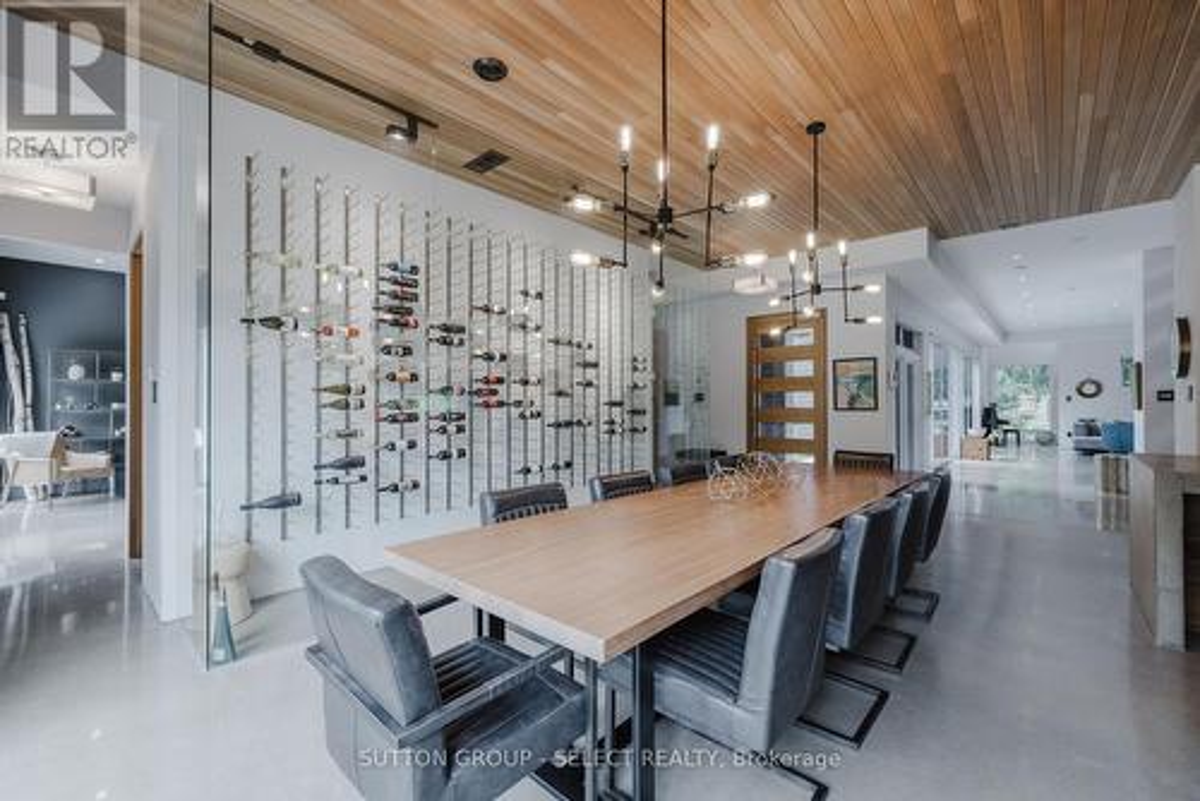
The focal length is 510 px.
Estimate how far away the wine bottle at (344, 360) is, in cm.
373.6
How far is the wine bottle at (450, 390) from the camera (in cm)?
434.2
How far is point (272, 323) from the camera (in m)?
3.44
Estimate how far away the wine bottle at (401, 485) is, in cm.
408.2
